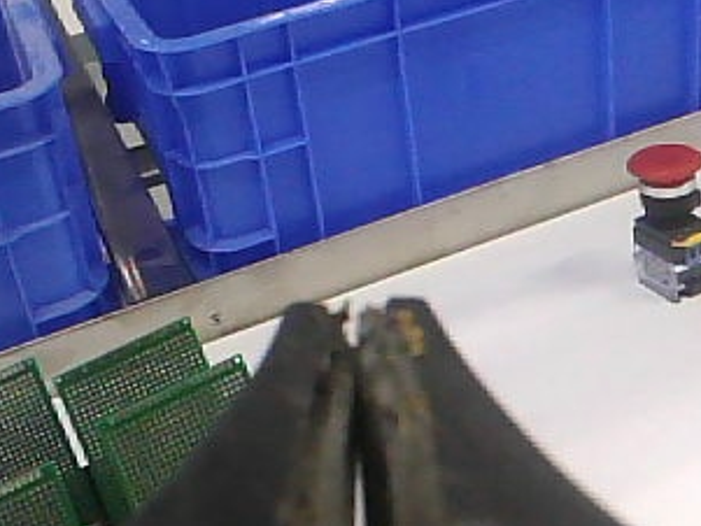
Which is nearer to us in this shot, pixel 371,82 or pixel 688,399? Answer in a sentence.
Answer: Comparing how far pixel 371,82 and pixel 688,399 are from the camera, the nearer is pixel 688,399.
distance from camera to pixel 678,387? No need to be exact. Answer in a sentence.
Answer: Measured from the camera, pixel 678,387 is 0.55 m away.
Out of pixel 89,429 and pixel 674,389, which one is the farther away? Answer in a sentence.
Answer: Of pixel 89,429 and pixel 674,389, the one sitting further away is pixel 674,389.
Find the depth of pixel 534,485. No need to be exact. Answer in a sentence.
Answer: The camera is separated from pixel 534,485 by 0.08 m.
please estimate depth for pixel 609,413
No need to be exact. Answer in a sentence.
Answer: The distance between the camera and pixel 609,413 comes out to 0.55 m.
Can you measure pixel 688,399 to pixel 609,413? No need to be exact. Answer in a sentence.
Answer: The real-world distance between pixel 688,399 and pixel 609,413 is approximately 0.04 m.
